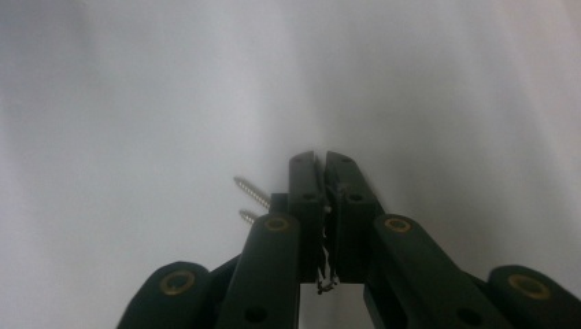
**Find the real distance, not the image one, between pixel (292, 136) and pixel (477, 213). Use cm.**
7.4cm

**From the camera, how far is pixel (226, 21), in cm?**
Close to 11.8cm.

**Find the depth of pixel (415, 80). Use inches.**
Roughly 4.5in from the viewpoint.

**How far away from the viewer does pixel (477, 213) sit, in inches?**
Approximately 4.3in.

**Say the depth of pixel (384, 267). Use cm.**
Close to 6.0cm.

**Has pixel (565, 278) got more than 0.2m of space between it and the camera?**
No

